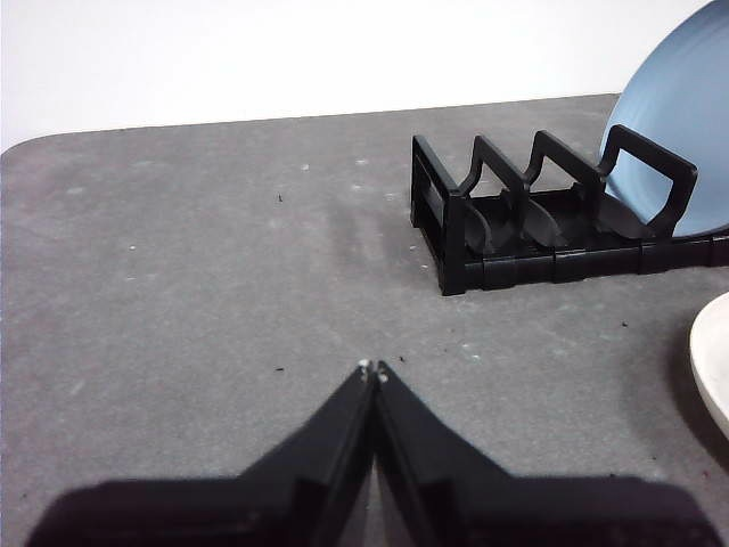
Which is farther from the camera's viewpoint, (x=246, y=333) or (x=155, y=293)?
(x=155, y=293)

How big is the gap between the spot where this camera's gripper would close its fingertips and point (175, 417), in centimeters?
18.3

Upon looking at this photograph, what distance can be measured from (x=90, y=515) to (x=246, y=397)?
241mm

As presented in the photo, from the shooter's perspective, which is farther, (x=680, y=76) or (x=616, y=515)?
(x=680, y=76)

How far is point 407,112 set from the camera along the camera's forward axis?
0.752 m

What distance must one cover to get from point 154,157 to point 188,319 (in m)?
0.341

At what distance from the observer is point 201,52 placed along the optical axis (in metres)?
0.691

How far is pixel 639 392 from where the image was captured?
0.932ft

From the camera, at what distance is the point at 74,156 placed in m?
0.623

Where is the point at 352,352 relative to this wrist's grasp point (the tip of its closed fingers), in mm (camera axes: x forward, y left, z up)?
(183, 13, -21)

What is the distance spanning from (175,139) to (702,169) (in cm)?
58.1

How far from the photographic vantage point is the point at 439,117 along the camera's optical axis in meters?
0.720

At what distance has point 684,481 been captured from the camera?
0.237m

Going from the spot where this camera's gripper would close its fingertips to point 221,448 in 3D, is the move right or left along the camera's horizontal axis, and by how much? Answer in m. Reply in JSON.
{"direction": "left", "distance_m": 0.075}

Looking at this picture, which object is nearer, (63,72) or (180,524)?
(180,524)

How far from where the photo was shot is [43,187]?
54.4 centimetres

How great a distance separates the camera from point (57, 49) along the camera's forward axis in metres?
0.664

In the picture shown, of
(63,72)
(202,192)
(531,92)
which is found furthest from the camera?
(531,92)

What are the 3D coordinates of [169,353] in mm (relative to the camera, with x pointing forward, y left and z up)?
(318, 125, -49)

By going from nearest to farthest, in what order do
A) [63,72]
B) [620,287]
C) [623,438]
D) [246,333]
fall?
[623,438]
[246,333]
[620,287]
[63,72]

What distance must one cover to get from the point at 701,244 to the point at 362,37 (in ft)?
1.701

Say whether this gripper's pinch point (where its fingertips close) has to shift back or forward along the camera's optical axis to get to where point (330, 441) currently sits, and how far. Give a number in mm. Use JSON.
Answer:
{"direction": "back", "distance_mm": 44}

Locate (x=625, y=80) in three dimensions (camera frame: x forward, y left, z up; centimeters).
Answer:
(80.1, -38.9, 29.9)

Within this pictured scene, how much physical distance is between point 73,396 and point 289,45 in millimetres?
563

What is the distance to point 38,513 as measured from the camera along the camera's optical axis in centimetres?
22.9

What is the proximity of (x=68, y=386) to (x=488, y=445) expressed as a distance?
0.767 feet

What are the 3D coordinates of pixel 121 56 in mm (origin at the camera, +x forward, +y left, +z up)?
(679, 329, 285)
